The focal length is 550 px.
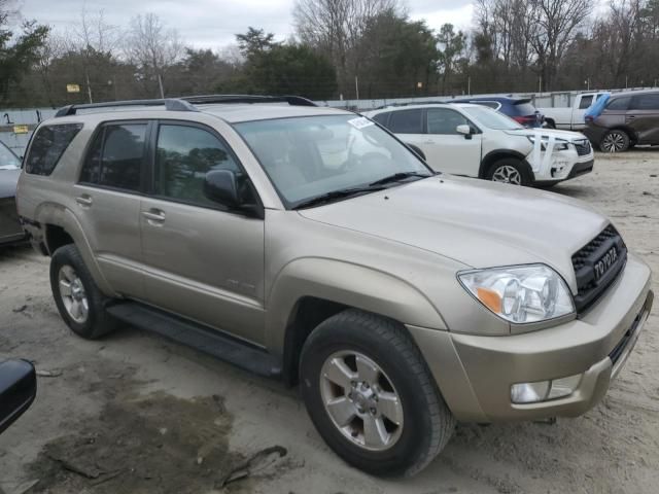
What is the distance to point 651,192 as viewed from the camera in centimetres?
926

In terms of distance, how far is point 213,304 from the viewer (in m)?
3.23

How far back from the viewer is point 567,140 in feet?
30.3

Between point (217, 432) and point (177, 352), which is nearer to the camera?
point (217, 432)

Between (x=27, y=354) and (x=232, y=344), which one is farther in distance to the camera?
(x=27, y=354)

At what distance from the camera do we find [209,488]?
2.71 meters

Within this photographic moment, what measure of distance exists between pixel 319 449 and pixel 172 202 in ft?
5.68

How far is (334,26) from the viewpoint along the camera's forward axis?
53219mm

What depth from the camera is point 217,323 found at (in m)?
3.32

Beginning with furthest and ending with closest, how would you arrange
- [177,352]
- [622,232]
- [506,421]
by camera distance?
[622,232], [177,352], [506,421]

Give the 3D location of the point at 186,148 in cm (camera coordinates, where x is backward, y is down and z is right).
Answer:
(-346, -62, -90)

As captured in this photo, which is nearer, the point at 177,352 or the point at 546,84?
the point at 177,352

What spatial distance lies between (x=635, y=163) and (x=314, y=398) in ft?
41.6

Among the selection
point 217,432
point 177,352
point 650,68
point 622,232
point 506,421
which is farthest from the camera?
point 650,68

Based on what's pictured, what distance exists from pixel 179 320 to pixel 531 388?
2317mm

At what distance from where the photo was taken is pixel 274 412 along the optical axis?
3.35 meters

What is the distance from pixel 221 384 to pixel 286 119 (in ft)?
5.98

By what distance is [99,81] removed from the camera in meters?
25.4

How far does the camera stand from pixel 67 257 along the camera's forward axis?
4.40 meters

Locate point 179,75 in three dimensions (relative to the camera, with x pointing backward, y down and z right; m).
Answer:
(-37.44, -11.72, -10.24)

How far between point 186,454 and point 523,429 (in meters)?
1.86

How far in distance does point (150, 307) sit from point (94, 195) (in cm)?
94

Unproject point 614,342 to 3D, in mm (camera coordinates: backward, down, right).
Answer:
(-2389, 416, 1242)
